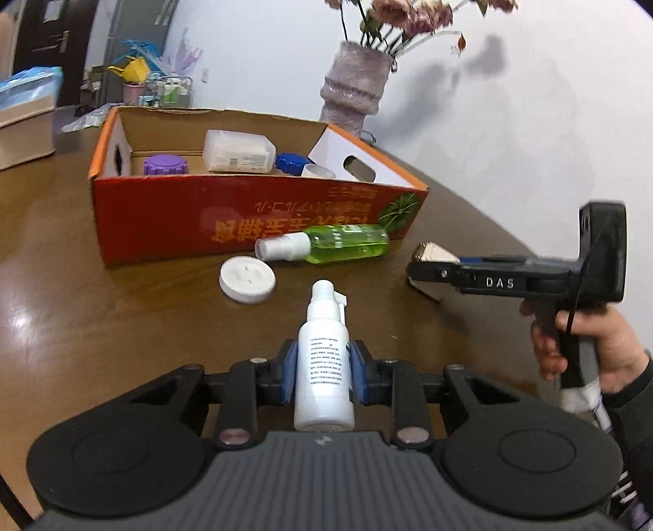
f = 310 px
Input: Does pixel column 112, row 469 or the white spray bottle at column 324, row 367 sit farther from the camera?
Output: The more distant is the white spray bottle at column 324, row 367.
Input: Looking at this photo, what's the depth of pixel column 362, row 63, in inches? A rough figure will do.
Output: Pixel column 362, row 63 sits about 20 in away.
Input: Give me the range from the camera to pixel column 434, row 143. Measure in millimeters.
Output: Around 700 mm.
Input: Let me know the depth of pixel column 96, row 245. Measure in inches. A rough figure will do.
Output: Roughly 8 in from the viewpoint.
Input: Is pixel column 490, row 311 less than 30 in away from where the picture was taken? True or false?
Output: true
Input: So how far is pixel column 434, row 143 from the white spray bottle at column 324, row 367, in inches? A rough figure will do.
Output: The distance is about 29 in.
